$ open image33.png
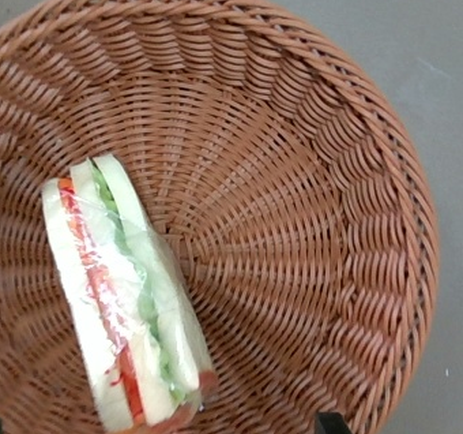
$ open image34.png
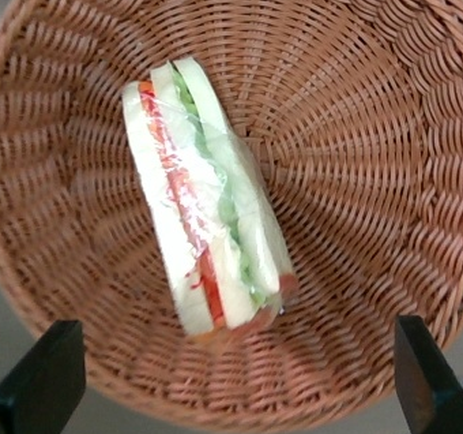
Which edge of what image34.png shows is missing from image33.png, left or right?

left

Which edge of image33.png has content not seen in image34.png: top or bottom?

top

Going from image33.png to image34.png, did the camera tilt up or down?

down

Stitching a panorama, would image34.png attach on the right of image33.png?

no

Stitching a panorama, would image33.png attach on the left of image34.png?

no

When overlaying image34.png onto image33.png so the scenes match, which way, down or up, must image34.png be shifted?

down

